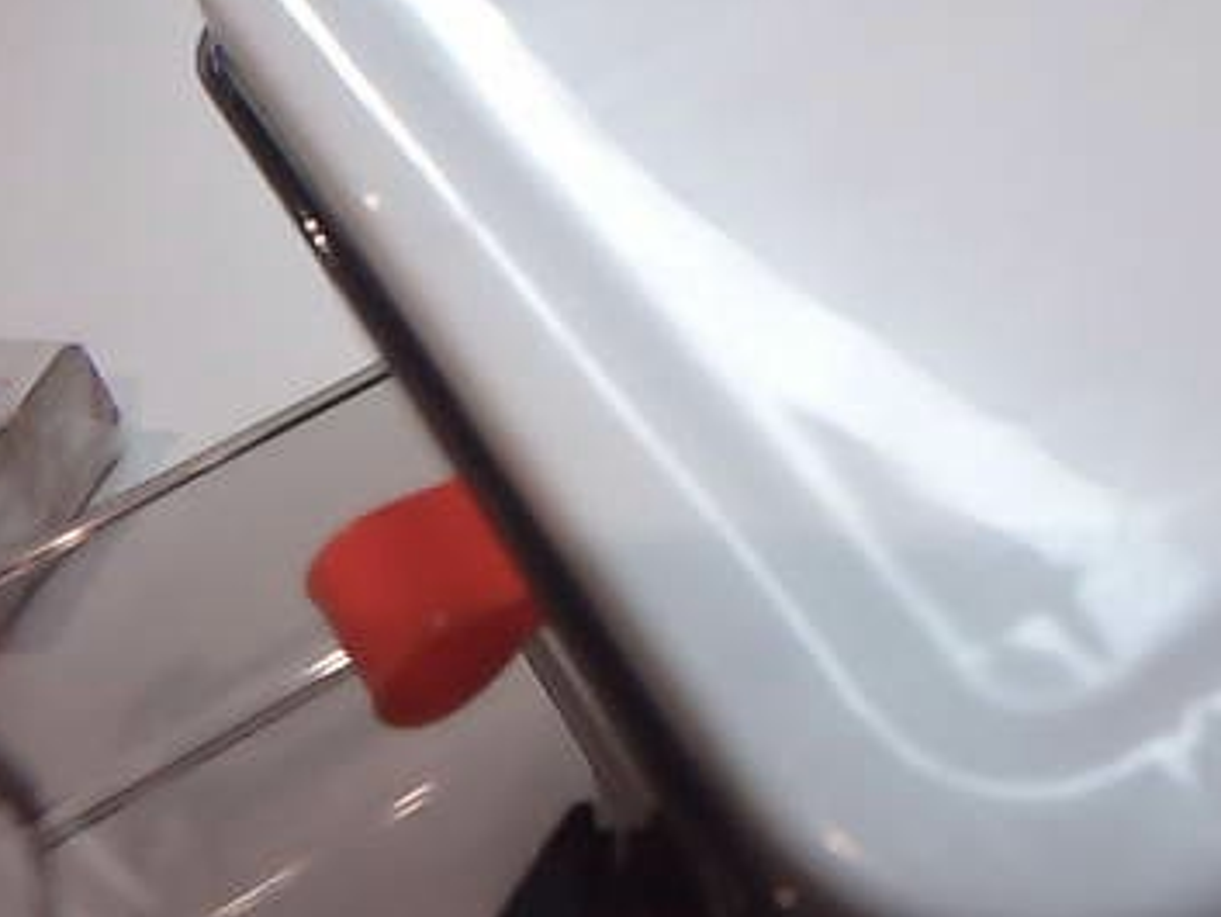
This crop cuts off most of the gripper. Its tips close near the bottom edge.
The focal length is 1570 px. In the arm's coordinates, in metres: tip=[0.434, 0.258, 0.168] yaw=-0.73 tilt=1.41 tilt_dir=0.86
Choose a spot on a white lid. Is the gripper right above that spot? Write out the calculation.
White lid: at (1094, 160)
Where the gripper would land: (626, 874)
Gap right in the image ≈ 0.033 m
Gap up in the image ≈ 0.038 m
Image right, in the arm's axes = (cos(yaw), sin(yaw)) = (cos(-0.73), sin(-0.73)) = (0.745, -0.667)
Image up, in the arm's axes = (-sin(yaw), cos(yaw)) = (0.667, 0.745)
Move = gap right × image right + gap up × image up = 0.033 × (0.745, -0.667) + 0.038 × (0.667, 0.745) = (0.050, 0.006) m
Target = tip + move = (0.434, 0.258) + (0.050, 0.006) = (0.484, 0.264) m
Length of the move = √(0.050² + 0.006²) = 0.050 m
Lined up (within 0.02 m)? 0.050 ≥ 0.02, so no
